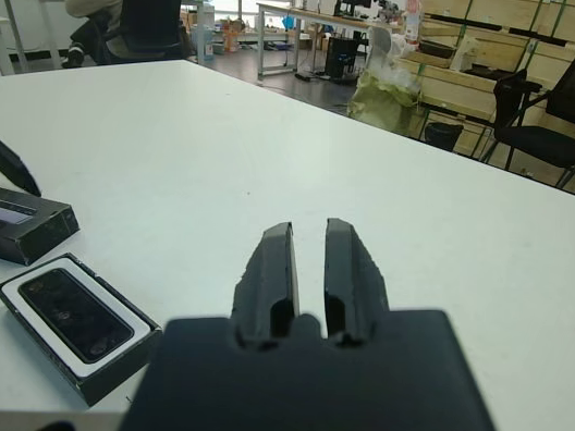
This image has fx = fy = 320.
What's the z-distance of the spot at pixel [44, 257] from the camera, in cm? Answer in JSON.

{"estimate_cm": 27.3}

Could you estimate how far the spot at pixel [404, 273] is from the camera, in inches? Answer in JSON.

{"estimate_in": 11.5}

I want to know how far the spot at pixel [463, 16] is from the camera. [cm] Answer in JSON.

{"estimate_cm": 236.3}

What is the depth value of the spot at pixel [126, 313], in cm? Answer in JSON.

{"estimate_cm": 20.8}

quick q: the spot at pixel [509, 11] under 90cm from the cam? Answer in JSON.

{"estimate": false}

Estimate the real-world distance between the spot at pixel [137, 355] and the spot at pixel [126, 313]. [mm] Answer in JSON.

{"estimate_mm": 29}

